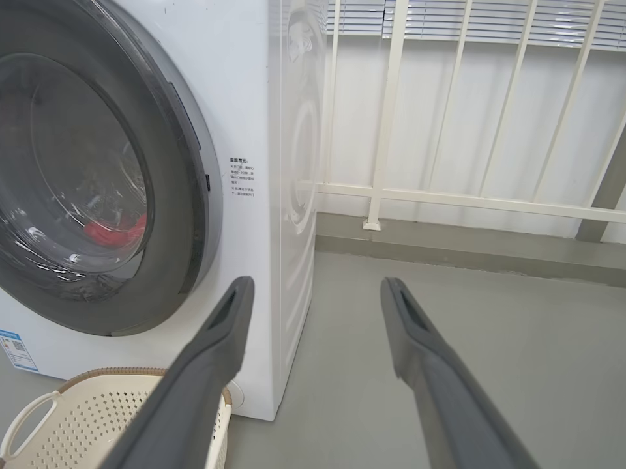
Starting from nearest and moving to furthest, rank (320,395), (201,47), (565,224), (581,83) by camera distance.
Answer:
(201,47), (320,395), (581,83), (565,224)

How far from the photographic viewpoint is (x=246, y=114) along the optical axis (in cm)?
35.8

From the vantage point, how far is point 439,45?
1.058 m

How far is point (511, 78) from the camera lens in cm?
102.3

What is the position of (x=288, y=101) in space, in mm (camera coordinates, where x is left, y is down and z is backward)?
(33, -174, -418)

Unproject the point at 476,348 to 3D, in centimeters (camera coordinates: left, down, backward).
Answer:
(-40.0, 28.0, -78.5)

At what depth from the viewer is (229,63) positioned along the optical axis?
33.8cm

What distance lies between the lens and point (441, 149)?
1173mm

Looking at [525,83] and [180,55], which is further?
[525,83]

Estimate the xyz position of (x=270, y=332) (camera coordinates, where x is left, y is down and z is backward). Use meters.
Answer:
(0.064, 0.148, -0.482)

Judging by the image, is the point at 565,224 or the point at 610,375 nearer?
the point at 610,375

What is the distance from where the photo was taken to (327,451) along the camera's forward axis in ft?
1.805

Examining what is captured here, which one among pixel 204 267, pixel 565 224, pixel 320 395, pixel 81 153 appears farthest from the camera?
pixel 565 224

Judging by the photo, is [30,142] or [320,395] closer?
[30,142]

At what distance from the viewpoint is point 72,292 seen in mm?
476

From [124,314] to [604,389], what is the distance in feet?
3.129

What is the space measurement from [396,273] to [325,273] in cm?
24.2

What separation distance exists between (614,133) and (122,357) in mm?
1553

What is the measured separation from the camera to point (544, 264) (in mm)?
1089

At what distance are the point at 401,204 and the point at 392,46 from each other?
585 millimetres

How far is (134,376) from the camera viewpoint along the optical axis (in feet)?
1.729

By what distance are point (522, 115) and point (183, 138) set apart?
119.5cm

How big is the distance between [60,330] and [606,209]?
1658 mm
